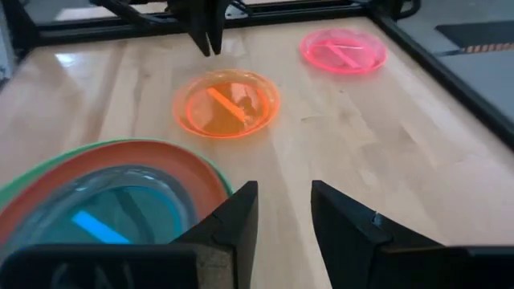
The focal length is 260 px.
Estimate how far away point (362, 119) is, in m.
0.378
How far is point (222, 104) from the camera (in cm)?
39.8
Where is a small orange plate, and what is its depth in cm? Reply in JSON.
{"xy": [226, 105], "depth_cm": 39.7}
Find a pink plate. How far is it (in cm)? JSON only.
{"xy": [345, 51], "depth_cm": 49.9}
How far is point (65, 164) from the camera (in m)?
0.252
